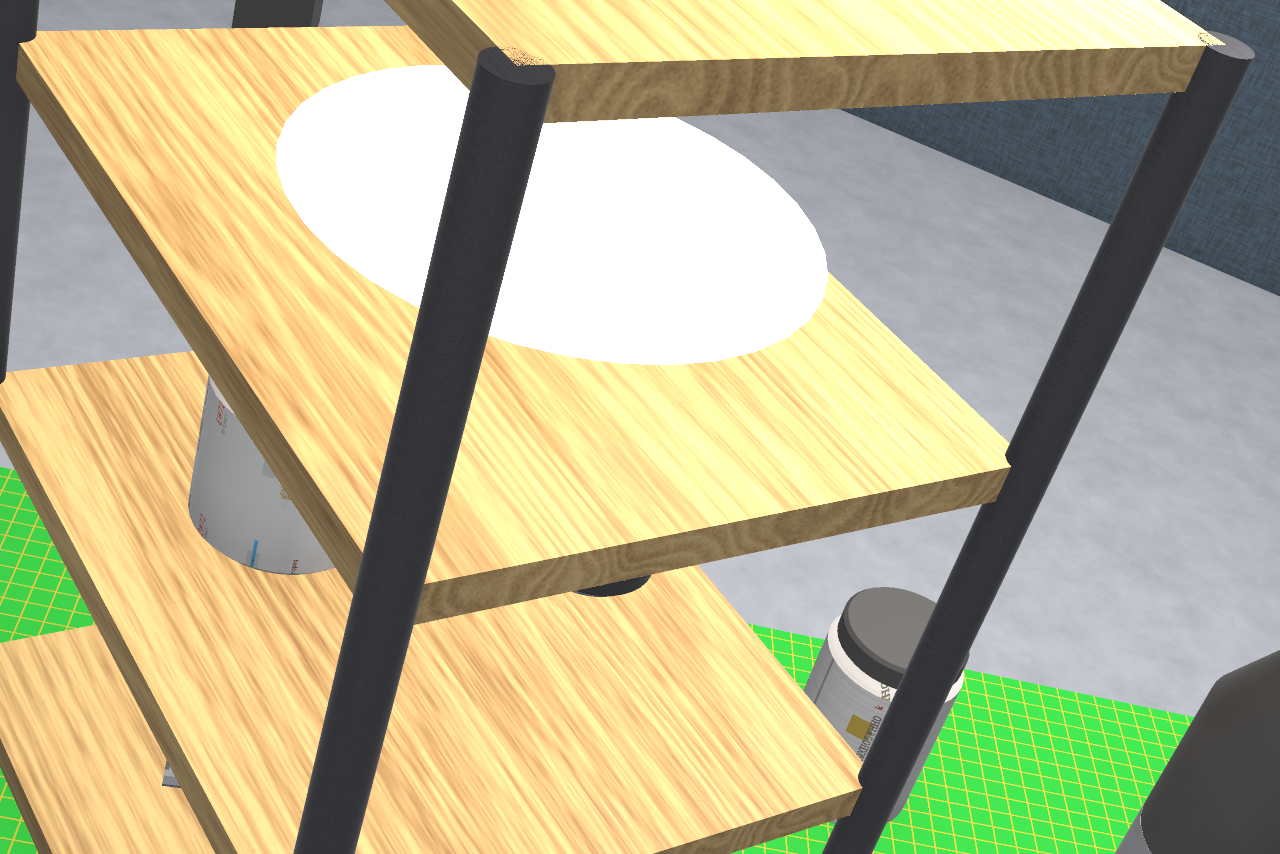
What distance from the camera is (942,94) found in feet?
1.896

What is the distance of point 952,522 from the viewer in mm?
2529

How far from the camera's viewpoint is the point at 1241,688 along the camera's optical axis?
86.7cm

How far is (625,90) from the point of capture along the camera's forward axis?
50.9 cm

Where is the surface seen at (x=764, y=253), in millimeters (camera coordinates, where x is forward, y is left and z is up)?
(788, -51, 71)

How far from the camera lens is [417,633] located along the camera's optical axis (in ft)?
2.742

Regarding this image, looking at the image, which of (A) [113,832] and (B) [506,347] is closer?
(B) [506,347]

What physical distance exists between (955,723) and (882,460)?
1.691ft

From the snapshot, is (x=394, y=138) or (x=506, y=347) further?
(x=394, y=138)

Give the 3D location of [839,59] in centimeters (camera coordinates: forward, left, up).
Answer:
(54.5, -5.6, 10.4)

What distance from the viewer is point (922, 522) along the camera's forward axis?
8.238ft

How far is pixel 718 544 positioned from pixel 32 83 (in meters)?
0.355

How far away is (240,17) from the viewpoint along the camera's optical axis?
3.054 m

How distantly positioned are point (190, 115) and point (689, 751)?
1.104 ft

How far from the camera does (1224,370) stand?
307.8cm

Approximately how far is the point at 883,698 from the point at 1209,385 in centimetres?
214.7

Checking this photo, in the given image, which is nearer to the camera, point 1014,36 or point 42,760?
point 1014,36
